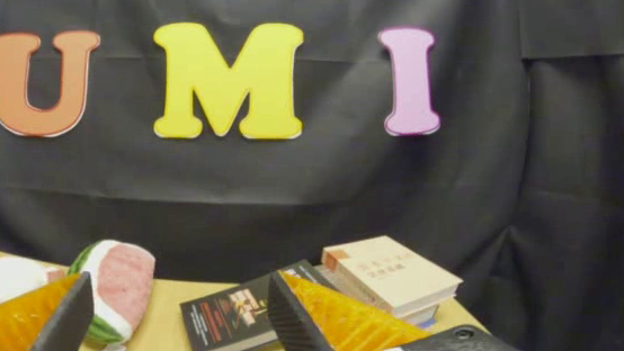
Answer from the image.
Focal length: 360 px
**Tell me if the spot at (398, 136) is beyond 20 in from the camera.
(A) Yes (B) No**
A

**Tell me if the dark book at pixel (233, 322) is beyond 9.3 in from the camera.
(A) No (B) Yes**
B

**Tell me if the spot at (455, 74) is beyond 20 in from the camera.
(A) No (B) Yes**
B

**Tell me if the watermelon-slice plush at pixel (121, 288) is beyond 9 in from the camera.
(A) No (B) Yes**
B

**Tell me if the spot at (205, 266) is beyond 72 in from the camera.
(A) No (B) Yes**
A

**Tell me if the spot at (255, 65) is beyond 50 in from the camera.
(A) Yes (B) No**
B

